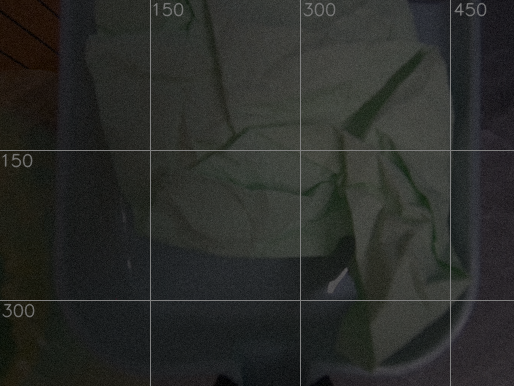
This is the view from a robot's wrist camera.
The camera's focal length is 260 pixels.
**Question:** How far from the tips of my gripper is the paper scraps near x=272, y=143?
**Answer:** 0.071 m

